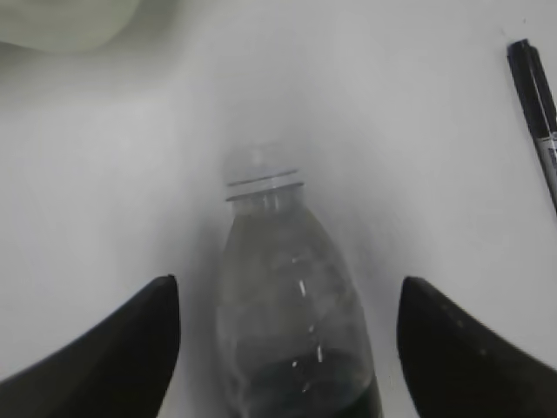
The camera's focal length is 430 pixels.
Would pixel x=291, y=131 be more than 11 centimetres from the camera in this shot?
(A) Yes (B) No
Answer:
(A)
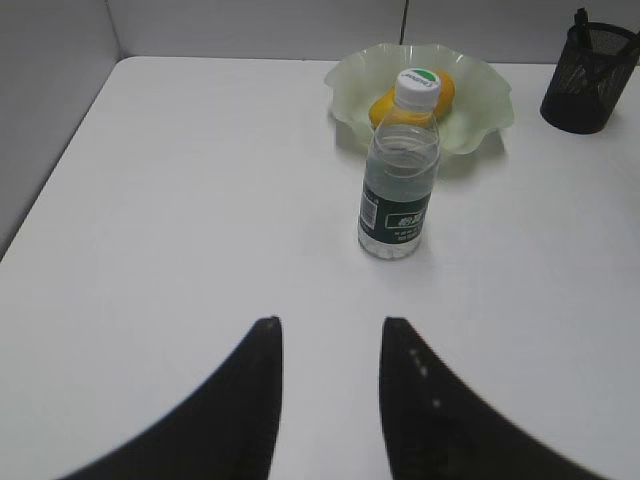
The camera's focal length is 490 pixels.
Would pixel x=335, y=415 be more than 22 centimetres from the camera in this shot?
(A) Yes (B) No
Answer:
(A)
